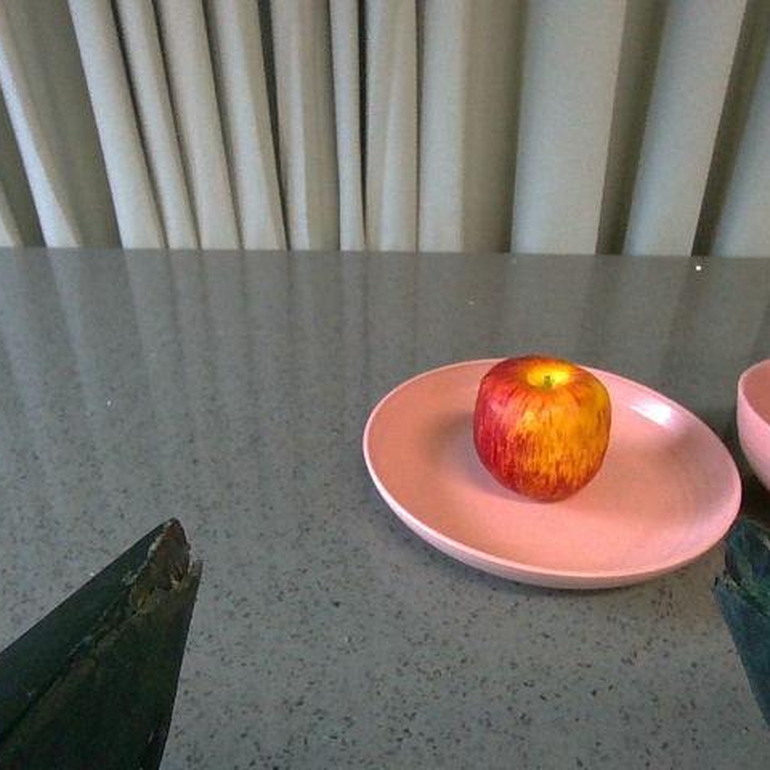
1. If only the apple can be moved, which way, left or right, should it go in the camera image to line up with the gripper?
Left.
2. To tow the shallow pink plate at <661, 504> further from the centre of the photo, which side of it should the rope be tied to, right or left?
Right.
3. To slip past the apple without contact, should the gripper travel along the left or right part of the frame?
Left.
